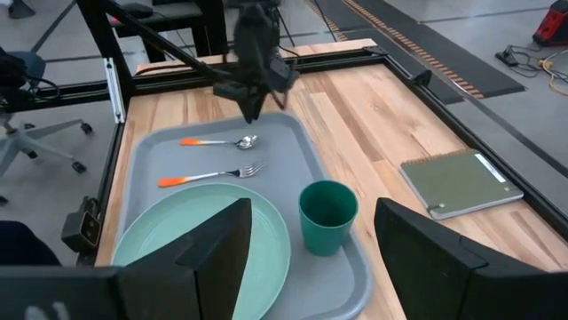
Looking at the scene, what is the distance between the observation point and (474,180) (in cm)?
53.4

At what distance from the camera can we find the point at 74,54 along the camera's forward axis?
2884mm

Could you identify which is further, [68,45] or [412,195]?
[68,45]

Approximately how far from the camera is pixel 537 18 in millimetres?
3355

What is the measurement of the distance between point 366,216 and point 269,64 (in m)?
0.32

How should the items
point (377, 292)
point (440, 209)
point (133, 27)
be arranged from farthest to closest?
point (133, 27), point (440, 209), point (377, 292)

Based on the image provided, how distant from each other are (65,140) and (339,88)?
2120mm

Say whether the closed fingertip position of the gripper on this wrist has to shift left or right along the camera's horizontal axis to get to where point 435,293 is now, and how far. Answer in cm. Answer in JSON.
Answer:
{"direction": "right", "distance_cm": 2.6}

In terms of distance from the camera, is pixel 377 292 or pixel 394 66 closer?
pixel 377 292

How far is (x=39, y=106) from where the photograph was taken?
0.74 metres

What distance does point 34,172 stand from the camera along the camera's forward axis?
5.864 ft

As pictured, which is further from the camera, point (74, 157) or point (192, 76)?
point (74, 157)

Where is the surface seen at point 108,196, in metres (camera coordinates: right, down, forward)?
(-0.340, 0.066, 0.535)

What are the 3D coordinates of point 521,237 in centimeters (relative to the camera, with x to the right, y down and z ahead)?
(38.3, 12.5, 45.8)

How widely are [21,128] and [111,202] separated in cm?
227.2

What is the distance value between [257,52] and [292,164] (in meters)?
0.23

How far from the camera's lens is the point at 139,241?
438 millimetres

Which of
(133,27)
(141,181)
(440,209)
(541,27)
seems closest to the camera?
(440,209)

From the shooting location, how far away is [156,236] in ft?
1.48

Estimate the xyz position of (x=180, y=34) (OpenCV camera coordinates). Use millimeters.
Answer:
(-421, -501, 1113)

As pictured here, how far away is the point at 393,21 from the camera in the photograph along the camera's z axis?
3.33 metres

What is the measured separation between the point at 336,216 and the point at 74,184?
6.169ft

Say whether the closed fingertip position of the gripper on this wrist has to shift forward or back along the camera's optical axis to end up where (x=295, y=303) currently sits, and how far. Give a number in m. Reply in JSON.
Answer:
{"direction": "forward", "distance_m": 0.287}

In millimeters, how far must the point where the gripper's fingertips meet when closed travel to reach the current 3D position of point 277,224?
357

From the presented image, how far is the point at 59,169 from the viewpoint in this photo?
1.80 m

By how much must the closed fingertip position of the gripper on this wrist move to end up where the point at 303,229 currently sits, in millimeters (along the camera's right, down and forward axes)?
(13, 79, 296)

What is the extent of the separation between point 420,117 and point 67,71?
3.20 m
